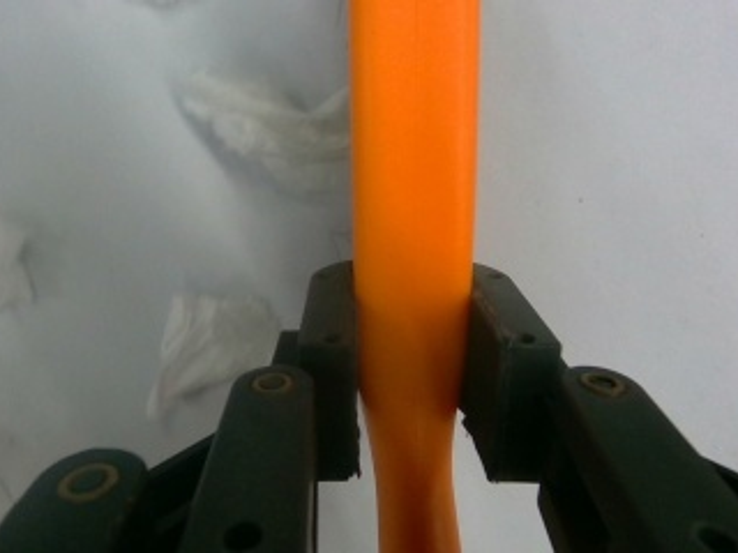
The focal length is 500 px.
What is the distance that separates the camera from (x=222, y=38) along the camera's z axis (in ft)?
0.49

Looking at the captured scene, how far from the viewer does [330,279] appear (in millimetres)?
103

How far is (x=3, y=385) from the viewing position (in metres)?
0.14

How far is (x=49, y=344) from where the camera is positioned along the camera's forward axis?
0.14 metres

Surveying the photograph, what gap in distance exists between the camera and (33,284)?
5.43 inches

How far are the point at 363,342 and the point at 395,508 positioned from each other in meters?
0.04

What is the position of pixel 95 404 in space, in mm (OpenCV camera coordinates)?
(-78, 37, 142)

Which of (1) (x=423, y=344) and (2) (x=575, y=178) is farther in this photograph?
(2) (x=575, y=178)

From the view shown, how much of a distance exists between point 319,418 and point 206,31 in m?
0.12

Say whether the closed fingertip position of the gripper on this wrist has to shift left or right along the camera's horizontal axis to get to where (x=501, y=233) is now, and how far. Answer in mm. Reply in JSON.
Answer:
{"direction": "right", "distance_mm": 37}

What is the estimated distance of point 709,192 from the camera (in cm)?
18.7

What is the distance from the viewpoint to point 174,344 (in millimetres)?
143

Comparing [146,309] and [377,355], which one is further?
[146,309]

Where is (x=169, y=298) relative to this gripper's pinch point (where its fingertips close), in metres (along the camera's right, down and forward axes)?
(-0.065, 0.000, 0.033)

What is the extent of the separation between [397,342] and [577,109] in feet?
0.42

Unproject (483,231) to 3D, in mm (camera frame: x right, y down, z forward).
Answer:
(38, -15, 167)

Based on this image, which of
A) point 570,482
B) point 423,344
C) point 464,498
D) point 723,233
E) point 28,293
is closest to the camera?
point 570,482

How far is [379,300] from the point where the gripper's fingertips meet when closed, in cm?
2.3

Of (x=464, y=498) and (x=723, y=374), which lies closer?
(x=464, y=498)

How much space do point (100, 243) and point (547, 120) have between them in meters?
0.15

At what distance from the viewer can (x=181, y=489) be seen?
2.57 inches

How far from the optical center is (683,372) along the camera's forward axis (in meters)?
0.18

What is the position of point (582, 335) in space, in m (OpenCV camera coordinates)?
(0.074, 0.021, 0.176)

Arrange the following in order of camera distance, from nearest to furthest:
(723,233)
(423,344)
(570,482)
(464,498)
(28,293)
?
(570,482)
(423,344)
(28,293)
(464,498)
(723,233)

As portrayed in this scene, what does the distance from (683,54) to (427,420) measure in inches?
6.88

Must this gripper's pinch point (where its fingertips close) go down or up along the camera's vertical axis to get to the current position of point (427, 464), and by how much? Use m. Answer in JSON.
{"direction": "down", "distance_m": 0.030}
